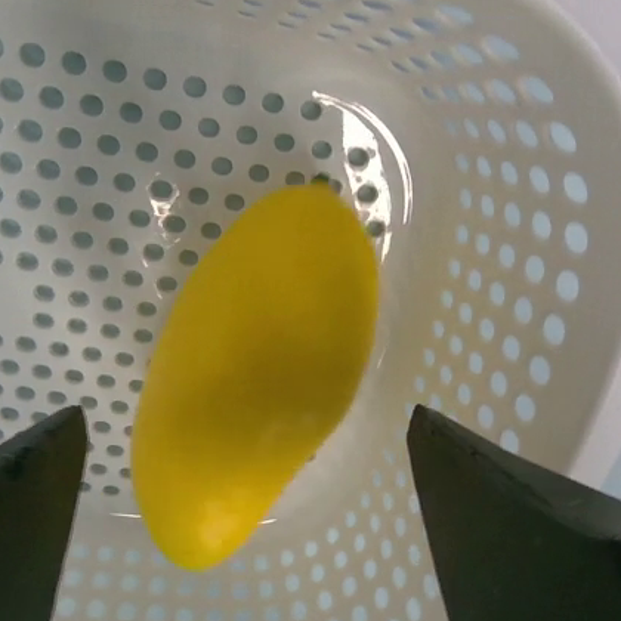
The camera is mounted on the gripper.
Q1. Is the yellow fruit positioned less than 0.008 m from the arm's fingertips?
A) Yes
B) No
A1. B

